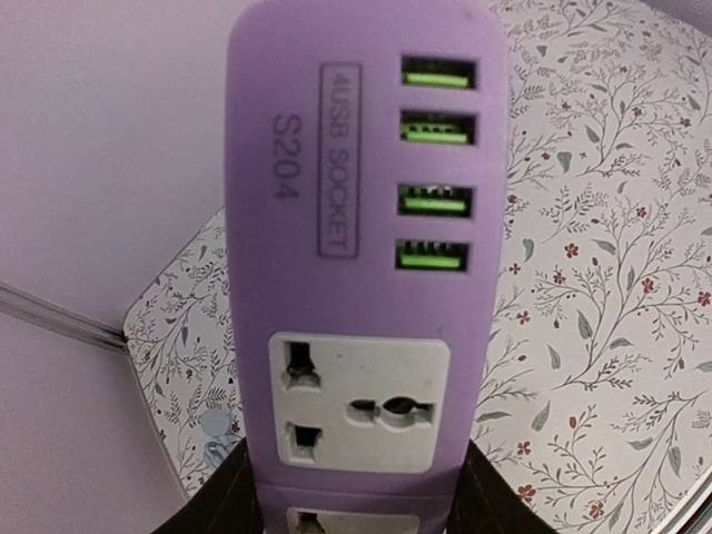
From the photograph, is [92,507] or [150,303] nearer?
[92,507]

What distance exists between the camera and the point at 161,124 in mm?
443

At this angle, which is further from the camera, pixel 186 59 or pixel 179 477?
pixel 179 477

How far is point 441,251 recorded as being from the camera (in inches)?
2.54

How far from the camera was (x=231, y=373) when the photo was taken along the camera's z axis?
0.466 metres

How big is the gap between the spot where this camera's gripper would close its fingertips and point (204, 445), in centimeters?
44.0

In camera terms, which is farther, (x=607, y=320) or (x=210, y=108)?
(x=210, y=108)

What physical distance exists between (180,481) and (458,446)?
0.521m

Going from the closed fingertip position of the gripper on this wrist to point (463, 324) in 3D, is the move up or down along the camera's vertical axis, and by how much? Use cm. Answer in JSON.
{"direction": "up", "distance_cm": 4.1}

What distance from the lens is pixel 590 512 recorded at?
0.847 ft

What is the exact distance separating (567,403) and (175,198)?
57.5 centimetres

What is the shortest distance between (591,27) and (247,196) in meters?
0.698

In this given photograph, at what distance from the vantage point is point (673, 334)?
28.8 centimetres

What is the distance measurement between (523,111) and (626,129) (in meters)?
0.146

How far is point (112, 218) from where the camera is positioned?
0.479 metres

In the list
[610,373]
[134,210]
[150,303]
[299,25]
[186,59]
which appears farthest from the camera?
[150,303]

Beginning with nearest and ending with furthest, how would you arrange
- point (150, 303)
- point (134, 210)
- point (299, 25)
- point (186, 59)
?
1. point (299, 25)
2. point (186, 59)
3. point (134, 210)
4. point (150, 303)

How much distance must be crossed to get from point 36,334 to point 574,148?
2.650ft

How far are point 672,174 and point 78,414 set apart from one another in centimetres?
84.6

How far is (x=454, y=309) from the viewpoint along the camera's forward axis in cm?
6.5

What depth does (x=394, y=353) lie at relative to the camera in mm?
68

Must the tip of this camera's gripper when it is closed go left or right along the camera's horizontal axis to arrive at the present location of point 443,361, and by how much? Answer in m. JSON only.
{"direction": "right", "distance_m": 0.016}

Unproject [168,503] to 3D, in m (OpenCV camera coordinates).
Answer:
(-0.259, 0.341, 0.417)

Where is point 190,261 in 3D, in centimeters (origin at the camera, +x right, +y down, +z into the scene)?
(-26.1, 0.1, 57.6)

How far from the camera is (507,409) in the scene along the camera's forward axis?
333mm

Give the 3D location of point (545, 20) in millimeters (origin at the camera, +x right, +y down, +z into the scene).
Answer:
(333, -416, 507)

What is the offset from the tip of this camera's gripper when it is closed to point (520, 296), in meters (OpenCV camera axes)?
(0.175, -0.016, 0.279)
